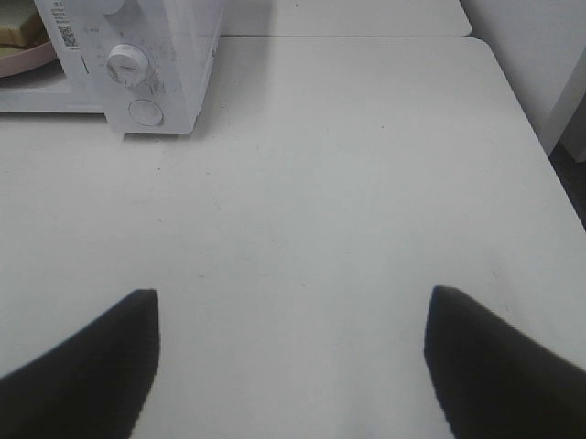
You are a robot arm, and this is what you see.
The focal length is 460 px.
The lateral shift required before the jaws line up with the microwave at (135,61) is 14.1 cm left.
The fingertips would draw even with the microwave after a forward move of 35.4 cm.
